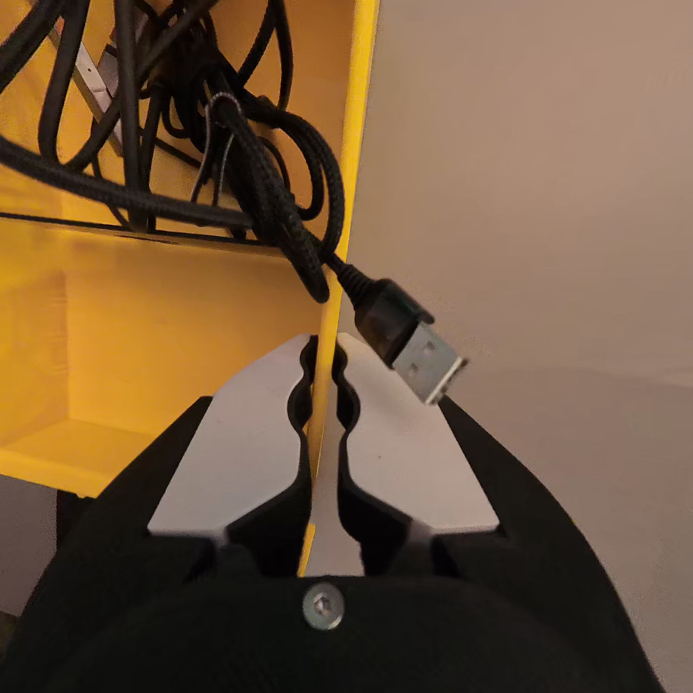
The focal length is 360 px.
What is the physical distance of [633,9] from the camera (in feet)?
0.56

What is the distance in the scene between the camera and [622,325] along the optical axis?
0.19 meters

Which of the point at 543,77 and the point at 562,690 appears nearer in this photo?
the point at 562,690

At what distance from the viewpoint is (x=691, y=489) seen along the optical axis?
20.0cm

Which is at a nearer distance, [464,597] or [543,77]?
[464,597]

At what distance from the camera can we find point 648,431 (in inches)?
7.78

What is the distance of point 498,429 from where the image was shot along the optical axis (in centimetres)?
20.8

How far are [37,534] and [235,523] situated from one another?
334 mm

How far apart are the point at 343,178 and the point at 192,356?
0.16 meters

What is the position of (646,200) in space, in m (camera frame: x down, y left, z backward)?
(-0.070, -0.143, -0.182)

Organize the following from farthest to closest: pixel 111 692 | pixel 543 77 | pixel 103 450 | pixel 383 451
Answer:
pixel 103 450
pixel 543 77
pixel 383 451
pixel 111 692

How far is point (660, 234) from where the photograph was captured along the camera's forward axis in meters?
0.18

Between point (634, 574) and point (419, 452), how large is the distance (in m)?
0.23

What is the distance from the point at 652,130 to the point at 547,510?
0.654ft

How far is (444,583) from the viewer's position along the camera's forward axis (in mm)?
52

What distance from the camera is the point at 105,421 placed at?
0.780 feet

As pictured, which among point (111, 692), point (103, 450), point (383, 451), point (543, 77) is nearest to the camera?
point (111, 692)

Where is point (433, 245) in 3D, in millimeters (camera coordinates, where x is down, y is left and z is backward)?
(-54, -46, -197)

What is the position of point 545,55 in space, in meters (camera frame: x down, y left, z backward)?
(-0.137, -0.093, -0.178)

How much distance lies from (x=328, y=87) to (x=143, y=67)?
0.09 m

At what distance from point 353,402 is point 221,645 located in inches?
2.36

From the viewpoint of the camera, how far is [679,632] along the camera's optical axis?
0.22 metres

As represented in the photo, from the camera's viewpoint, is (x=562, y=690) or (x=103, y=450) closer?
(x=562, y=690)
